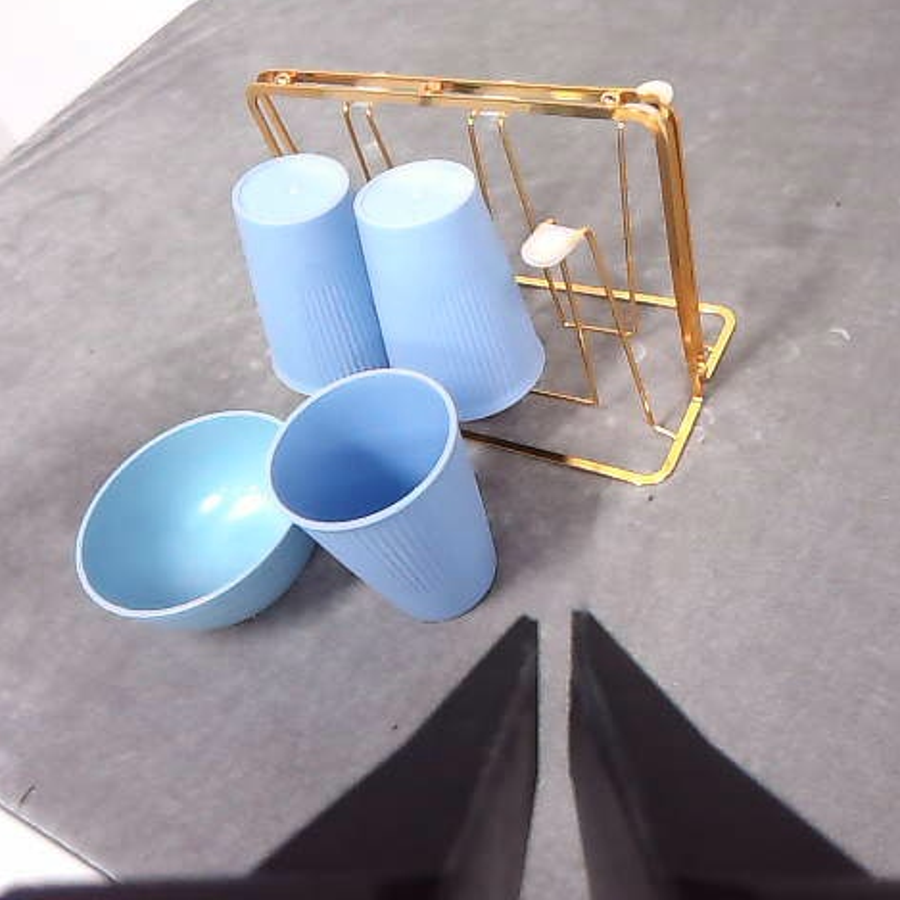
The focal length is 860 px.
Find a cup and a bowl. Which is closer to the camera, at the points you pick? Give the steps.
Cup: at (371, 473), depth ≈ 39.8 cm
Bowl: at (187, 544), depth ≈ 46.3 cm
Comparison: 39.8 < 46.3
Closer to the camera: cup
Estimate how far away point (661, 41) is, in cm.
70.7
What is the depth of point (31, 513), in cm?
52.9
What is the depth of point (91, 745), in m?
0.419
